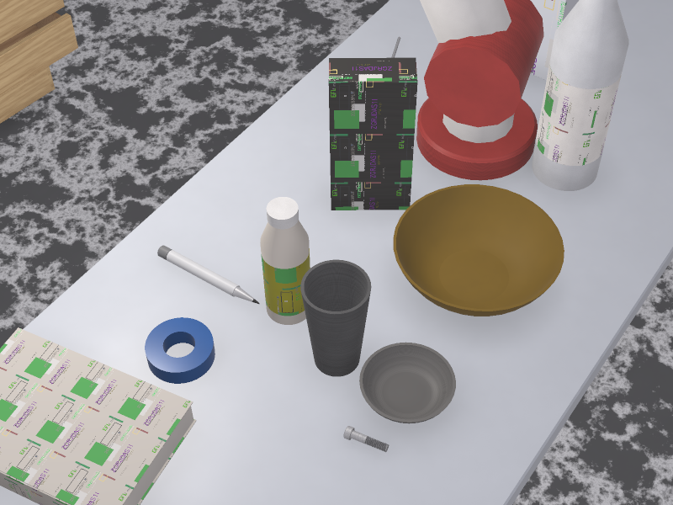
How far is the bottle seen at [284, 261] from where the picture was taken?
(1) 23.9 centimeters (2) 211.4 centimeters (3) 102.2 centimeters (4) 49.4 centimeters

(3) 102.2 centimeters

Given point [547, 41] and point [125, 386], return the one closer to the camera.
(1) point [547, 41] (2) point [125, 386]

(2) point [125, 386]

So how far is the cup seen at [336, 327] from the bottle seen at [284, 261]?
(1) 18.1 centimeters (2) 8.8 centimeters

(2) 8.8 centimeters

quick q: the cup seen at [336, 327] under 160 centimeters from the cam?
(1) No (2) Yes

(2) Yes

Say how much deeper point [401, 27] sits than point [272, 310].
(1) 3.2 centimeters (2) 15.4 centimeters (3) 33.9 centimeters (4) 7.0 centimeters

(3) 33.9 centimeters

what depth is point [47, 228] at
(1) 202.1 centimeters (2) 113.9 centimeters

(1) 202.1 centimeters

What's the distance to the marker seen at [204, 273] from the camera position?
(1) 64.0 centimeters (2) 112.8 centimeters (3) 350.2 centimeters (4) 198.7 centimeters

(2) 112.8 centimeters

